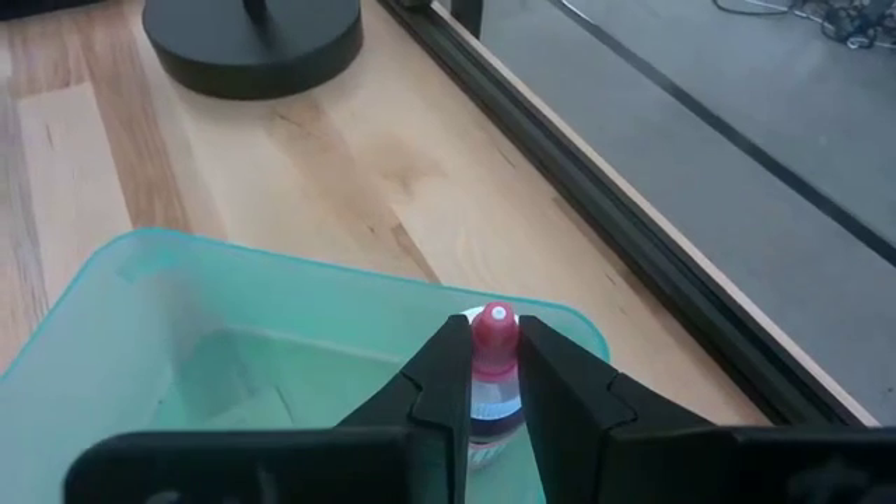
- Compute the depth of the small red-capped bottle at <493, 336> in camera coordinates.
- The distance from the camera to the small red-capped bottle at <493, 336> is 0.102m.
